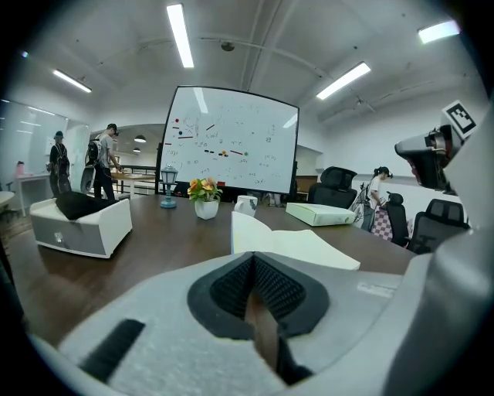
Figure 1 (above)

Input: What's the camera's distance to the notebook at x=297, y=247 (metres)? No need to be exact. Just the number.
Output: 0.26
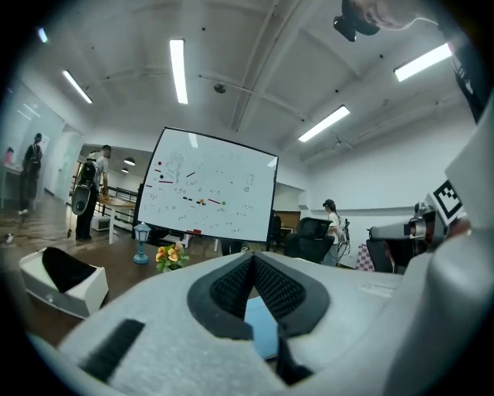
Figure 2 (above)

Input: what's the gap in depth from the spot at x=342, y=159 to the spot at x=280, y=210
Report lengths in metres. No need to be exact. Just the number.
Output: 2.35
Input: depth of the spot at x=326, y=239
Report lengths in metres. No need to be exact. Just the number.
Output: 0.88
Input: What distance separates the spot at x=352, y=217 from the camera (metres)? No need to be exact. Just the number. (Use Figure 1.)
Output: 0.50
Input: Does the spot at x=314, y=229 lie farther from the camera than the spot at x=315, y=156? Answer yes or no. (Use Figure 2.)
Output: no
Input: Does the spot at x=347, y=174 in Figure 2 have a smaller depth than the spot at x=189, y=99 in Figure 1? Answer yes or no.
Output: no
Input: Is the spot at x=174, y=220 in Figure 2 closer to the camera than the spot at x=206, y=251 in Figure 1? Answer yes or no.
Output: no
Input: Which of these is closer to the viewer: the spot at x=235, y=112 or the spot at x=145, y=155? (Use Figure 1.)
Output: spot at x=235, y=112
